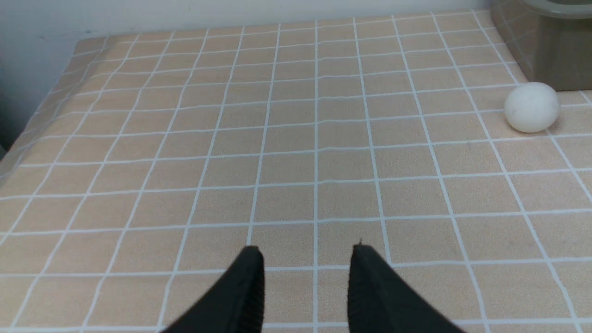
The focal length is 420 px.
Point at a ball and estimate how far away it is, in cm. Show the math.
Position in the image: (530, 107)
Edge pixels: (532, 82), (532, 132)
Apparent span = 132 − 82 = 50 px
Actual span ≈ 4.0 cm
Depth = focal length × actual span / apparent span = 420 × 4.0 / 50 = 33.6 cm
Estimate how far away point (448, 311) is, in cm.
24.4
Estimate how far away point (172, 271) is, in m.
0.284
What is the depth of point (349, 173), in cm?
33.5
